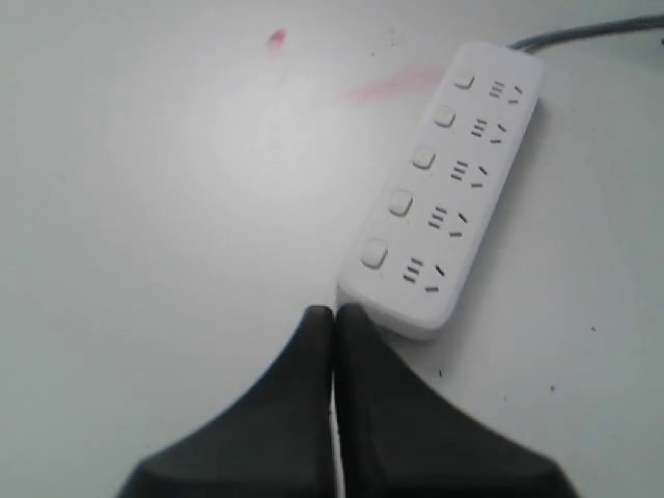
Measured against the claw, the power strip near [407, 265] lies right.
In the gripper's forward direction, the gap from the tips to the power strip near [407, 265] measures 18 cm.
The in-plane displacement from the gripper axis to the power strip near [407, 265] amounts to 4 cm to the right and 6 cm down.
